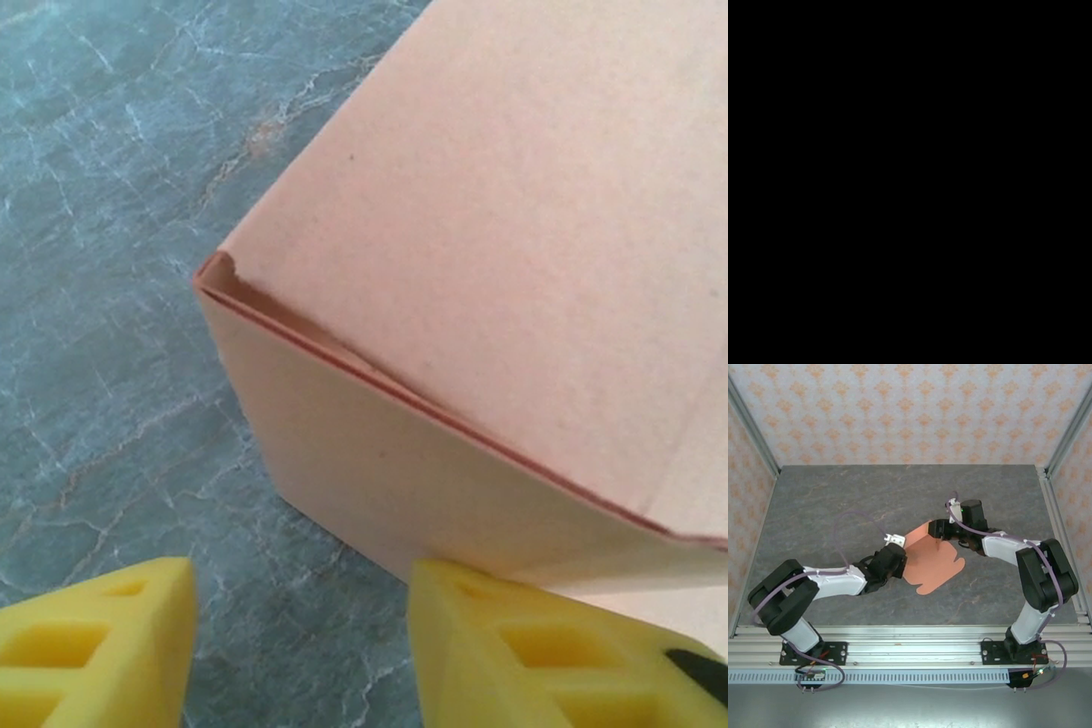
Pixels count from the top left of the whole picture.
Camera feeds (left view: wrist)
Q: Vertically, in the tool's frame, how far is it from the tool tip's line to the box located at (x=545, y=228)?
A: 5.7 cm up
Q: left shift needed to align gripper with the box located at (x=545, y=228)?
A: No
